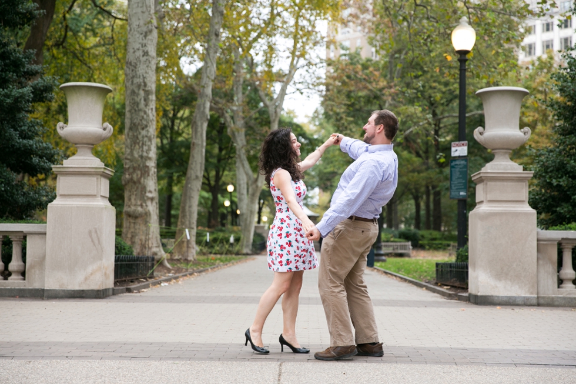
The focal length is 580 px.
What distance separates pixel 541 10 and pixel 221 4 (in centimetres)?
841

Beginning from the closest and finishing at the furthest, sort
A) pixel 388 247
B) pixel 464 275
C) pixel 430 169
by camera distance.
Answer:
1. pixel 464 275
2. pixel 388 247
3. pixel 430 169

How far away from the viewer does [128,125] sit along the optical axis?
1397 centimetres

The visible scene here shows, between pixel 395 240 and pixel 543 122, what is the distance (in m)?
11.5

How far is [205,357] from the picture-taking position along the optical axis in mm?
4820

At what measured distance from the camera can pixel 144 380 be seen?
159 inches

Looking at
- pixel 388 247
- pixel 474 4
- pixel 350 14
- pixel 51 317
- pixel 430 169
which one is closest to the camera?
pixel 51 317

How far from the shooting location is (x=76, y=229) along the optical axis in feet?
29.1

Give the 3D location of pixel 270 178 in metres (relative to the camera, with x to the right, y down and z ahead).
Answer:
(-0.15, -0.12, 5.09)

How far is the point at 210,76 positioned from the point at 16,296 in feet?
41.6

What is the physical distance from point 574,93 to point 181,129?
29477 mm

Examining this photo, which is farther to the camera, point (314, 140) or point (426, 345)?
point (314, 140)

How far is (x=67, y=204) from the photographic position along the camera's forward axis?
8953 mm

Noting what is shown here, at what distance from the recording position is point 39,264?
9.03m

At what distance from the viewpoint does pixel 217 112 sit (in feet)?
91.0

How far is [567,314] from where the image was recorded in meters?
7.90

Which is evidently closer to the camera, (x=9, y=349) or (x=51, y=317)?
(x=9, y=349)

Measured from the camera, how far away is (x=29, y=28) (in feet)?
59.8

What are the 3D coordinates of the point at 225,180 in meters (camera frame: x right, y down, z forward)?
(-5.14, -0.92, 47.97)

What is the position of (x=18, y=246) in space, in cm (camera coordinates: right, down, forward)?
(-419, 84, 909)

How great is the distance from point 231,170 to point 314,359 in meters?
42.0

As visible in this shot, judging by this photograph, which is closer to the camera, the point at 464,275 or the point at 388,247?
the point at 464,275

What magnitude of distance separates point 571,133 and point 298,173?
34.7 ft
